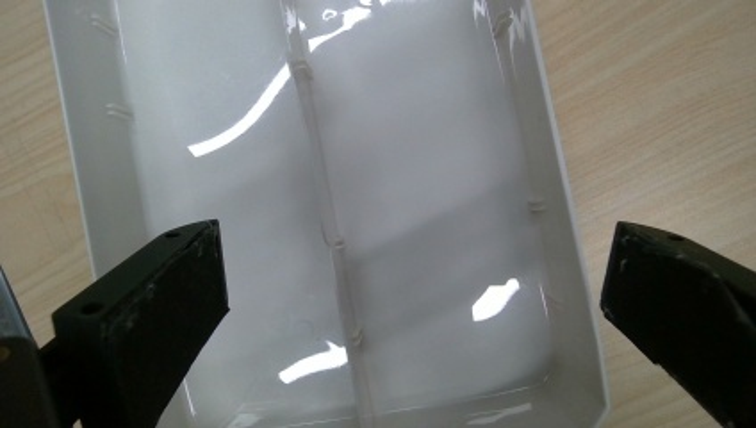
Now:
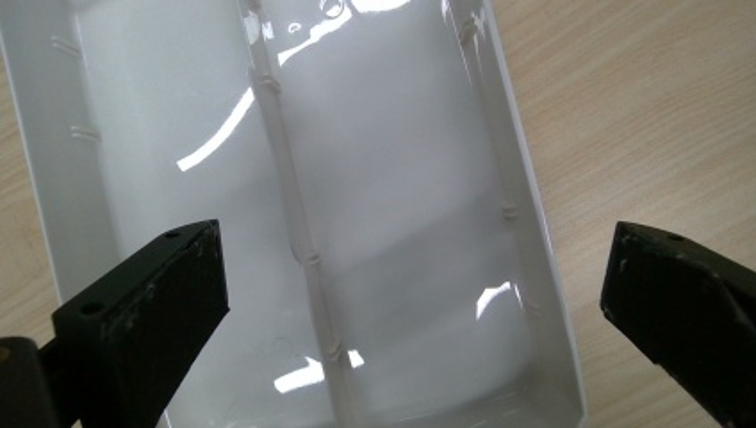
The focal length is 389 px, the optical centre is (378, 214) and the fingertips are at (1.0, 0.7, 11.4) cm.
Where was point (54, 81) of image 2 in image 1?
[93, 58]
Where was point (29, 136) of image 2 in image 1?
[70, 112]
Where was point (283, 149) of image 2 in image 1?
[312, 135]
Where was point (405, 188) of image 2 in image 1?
[431, 177]
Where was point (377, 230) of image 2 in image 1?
[401, 218]
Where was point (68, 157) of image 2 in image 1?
[103, 134]
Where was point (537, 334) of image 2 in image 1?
[558, 328]
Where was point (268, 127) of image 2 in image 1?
[303, 111]
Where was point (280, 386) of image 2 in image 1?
[300, 369]
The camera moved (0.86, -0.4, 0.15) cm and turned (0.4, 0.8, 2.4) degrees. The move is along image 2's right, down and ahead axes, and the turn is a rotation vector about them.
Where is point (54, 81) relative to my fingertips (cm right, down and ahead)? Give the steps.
In image 1: (93, 58)
Lens distortion: small
Corrected for the turn = (93, 58) rotated by (-0.4, -0.8, -2.4) degrees = (79, 72)
Parallax in x = 79 - 54 = 25 px
Pixels from centre = 79 - 378 = -299 px
Depth = (focal length · move right - pixels from centre · move ahead) / parallax = (389 · 0.86 - (-299) · 0.15) / 25 = (334.54 - (-44.85)) / 25 = 379.39 / 25 = 15.2 cm
Right of the camera ≈ -12.8 cm
Down from the camera ≈ -5.3 cm
From the fingertips = (right, down, depth) - fingertips = (-12.8, -5.3, 15.2) - (1.0, 0.7, 11.4) = (-13.8, -6.0, 3.8) cm
Between the fingers? no
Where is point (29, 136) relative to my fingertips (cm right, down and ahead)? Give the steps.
In image 1: (70, 112)
Lens distortion: small
Corrected for the turn = (70, 112) rotated by (-0.4, -0.8, -2.4) degrees = (58, 127)
Parallax in x = 58 - 29 = 29 px
Pixels from centre = 58 - 378 = -320 px
Depth = (focal length · move right - pixels from centre · move ahead) / parallax = (389 · 0.86 - (-320) · 0.15) / 29 = (334.54 - (-48)) / 29 = 382.54 / 29 = 13.2 cm
Right of the camera ≈ -12.0 cm
Down from the camera ≈ -2.7 cm
From the fingertips = (right, down, depth) - fingertips = (-12.0, -2.7, 13.2) - (1.0, 0.7, 11.4) = (-13.0, -3.4, 1.8) cm
Between the fingers? no
